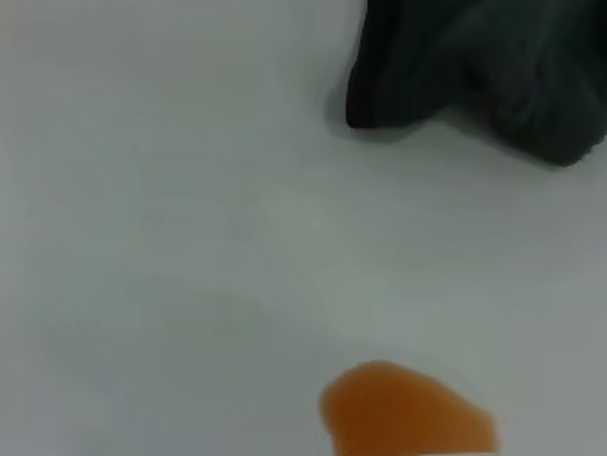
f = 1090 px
<question>What's the 3D distance point (409, 209) to point (49, 78)?
1) 34.5 cm
2) 11.7 cm
3) 20.1 cm</question>
<answer>2) 11.7 cm</answer>
<question>How far does the camera sit from point (397, 364)?
1) 58.1 cm
2) 30.8 cm</question>
<answer>2) 30.8 cm</answer>
<question>How far do you reckon point (397, 364) is from point (200, 54)?
1) 51.4 cm
2) 24.6 cm
3) 11.8 cm
4) 107.2 cm</question>
<answer>3) 11.8 cm</answer>
